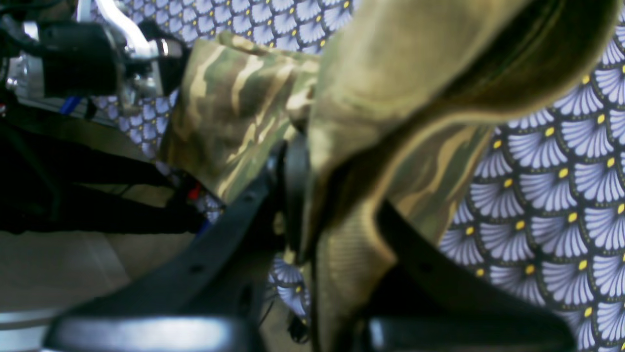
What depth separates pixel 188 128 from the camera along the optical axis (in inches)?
11.63

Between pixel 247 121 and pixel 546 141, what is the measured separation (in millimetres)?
243

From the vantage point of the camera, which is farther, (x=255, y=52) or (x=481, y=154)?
(x=255, y=52)

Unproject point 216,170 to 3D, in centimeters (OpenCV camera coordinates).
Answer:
(-10.5, -0.6, 28.9)

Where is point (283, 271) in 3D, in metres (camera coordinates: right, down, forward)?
(-0.027, 0.086, 0.241)

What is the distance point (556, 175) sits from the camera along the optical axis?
167mm

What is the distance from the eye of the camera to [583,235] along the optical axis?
158 mm

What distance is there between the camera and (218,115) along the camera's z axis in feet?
0.92

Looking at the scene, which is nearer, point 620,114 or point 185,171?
point 620,114

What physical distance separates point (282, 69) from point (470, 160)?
0.595ft

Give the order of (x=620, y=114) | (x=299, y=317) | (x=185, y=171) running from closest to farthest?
(x=620, y=114)
(x=299, y=317)
(x=185, y=171)

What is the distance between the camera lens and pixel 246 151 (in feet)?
0.89

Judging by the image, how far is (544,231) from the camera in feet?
0.55

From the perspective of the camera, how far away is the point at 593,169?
0.523 feet

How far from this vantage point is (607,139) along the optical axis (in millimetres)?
158

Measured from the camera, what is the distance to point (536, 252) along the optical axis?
0.547ft

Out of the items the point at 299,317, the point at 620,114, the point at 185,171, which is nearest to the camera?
the point at 620,114

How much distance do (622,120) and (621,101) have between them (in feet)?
0.04

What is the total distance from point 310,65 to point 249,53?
0.08 meters

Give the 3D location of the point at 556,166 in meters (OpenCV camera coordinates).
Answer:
(0.154, -0.006, 0.167)

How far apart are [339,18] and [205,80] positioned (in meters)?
0.15

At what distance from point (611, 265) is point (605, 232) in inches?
0.73
